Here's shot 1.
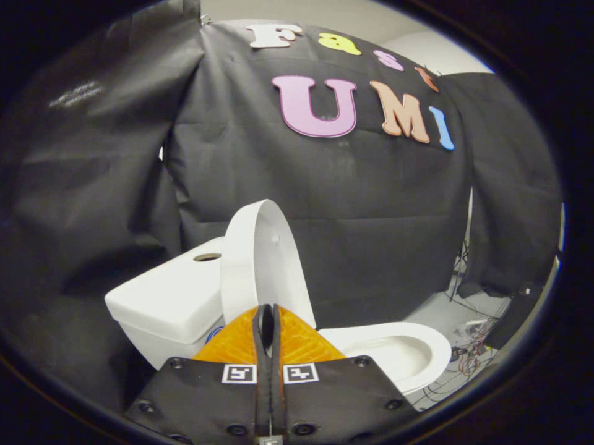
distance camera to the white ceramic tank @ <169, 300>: 139 mm
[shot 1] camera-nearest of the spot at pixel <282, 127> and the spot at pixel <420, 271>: The spot at pixel <282, 127>
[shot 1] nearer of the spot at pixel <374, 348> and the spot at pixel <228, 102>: The spot at pixel <374, 348>
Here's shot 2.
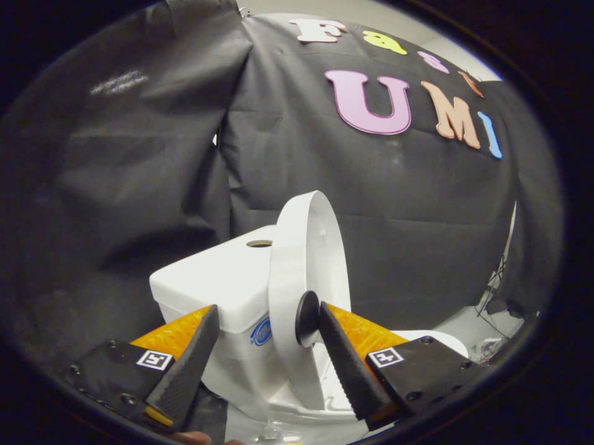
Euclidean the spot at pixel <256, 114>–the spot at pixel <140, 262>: 579 mm
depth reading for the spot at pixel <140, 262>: 220 mm
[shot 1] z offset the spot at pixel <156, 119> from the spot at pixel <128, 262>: 110 mm
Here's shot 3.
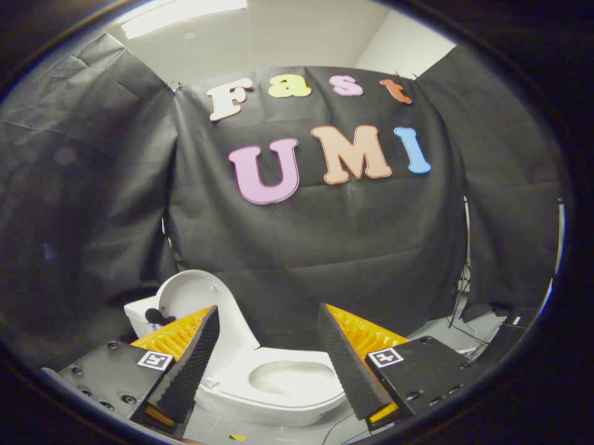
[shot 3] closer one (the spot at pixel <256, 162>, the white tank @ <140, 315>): The white tank @ <140, 315>
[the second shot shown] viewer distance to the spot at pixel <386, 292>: 665 mm
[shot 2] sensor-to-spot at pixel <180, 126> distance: 314 mm
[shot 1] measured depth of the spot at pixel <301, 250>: 658 mm
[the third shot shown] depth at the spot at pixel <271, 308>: 801 mm
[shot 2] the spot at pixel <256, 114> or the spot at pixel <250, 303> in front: The spot at pixel <250, 303>
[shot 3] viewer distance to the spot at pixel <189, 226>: 809 mm
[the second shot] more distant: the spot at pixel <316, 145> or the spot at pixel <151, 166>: The spot at pixel <316, 145>
